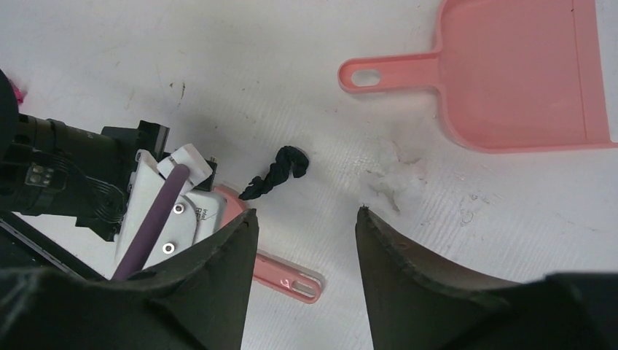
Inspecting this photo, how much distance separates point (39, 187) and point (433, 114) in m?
0.28

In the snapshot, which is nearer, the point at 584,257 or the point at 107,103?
the point at 584,257

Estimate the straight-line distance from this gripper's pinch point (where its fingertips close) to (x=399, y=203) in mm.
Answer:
141

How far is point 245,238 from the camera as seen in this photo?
11.6 cm

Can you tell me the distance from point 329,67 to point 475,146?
14.6 centimetres

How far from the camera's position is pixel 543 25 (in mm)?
250

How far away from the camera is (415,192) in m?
0.26

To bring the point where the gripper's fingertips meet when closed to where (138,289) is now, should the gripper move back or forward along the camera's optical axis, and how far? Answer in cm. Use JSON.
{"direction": "back", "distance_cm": 10.3}

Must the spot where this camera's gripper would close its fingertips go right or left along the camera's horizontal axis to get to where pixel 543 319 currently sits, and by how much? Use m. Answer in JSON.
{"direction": "right", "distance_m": 0.027}

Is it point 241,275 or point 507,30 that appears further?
point 507,30

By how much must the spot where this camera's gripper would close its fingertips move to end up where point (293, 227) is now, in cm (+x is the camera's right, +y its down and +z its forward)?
(-1.4, 3.0, 15.3)

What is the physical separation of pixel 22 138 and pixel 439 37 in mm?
277

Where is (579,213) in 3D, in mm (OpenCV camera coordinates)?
(212, 28, 245)

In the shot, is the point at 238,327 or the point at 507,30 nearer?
the point at 238,327

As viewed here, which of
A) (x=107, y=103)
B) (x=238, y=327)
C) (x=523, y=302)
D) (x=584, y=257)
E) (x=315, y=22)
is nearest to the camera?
(x=523, y=302)

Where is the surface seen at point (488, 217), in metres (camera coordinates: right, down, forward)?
(0.149, 0.033, 0.260)

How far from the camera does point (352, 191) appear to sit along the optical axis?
28.8cm

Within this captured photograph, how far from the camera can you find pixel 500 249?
0.26 meters

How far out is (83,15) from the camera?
36.7 cm

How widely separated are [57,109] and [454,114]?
44.2 cm

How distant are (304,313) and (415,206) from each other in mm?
145

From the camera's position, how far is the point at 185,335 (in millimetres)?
63

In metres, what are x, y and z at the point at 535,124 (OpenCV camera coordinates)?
(0.182, -0.043, 0.251)

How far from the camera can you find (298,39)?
0.30 m

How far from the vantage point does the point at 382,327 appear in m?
0.10

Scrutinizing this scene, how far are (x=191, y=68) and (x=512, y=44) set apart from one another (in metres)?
0.30

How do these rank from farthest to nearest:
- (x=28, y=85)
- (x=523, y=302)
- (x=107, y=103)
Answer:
(x=28, y=85)
(x=107, y=103)
(x=523, y=302)
